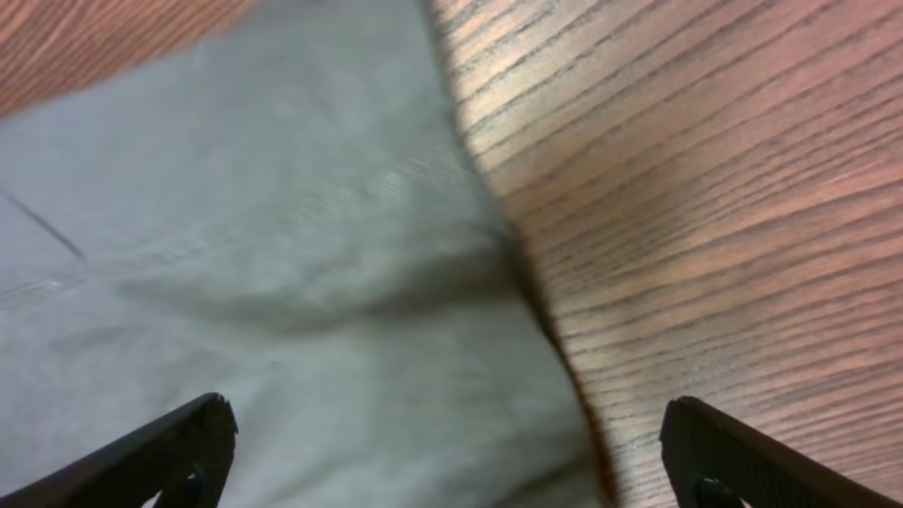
[INFO] the grey cloth seen at column 256, row 242 offset from gripper (L/R): 9.0 centimetres left.
[INFO] the grey cloth seen at column 256, row 242 along-axis offset from the fingertips: 12.3 centimetres.
